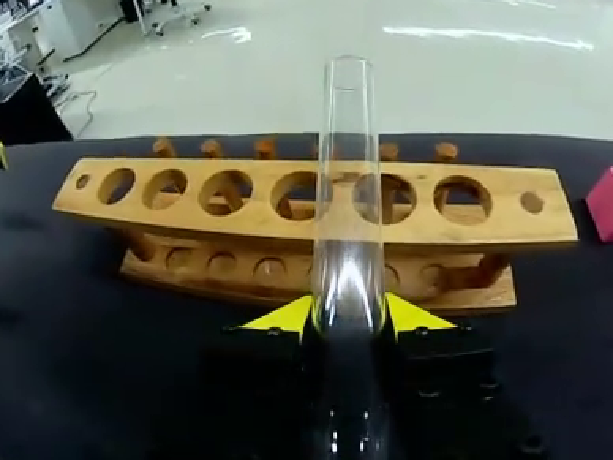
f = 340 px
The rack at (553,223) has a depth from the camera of 9.8 cm.
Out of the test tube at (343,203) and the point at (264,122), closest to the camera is the test tube at (343,203).
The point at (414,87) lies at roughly 152.0 cm from the camera.
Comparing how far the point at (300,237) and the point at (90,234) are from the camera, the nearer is the point at (300,237).
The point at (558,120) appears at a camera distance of 128.7 cm.
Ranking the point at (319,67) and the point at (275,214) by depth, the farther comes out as the point at (319,67).
